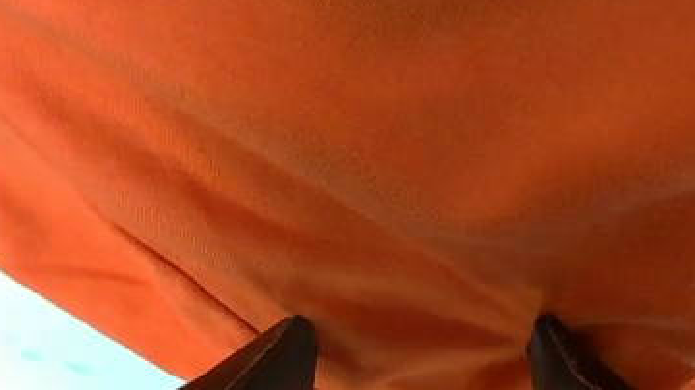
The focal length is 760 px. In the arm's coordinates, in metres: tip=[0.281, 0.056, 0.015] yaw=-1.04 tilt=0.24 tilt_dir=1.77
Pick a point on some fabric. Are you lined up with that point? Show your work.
Fabric: at (425, 62)
Spot straight below the gripper: (422, 333)
Offset right in the image ≈ 0.001 m
Offset up in the image ≈ 0.062 m
Image right, in the arm's axes = (cos(yaw), sin(yaw)) = (cos(-1.04), sin(-1.04)) = (0.506, -0.862)
Image up, in the arm's axes = (-sin(yaw), cos(yaw)) = (0.862, 0.506)
Move = offset right × image right + offset up × image up = 0.001 × (0.506, -0.862) + 0.062 × (0.862, 0.506) = (0.054, 0.031) m
Goal = tip + move = (0.281, 0.056) + (0.054, 0.031) = (0.335, 0.087) m
Length of the move = √(0.054² + 0.031²) = 0.062 m
Lined up (within 0.02 m)? 0.062 ≥ 0.02, so no
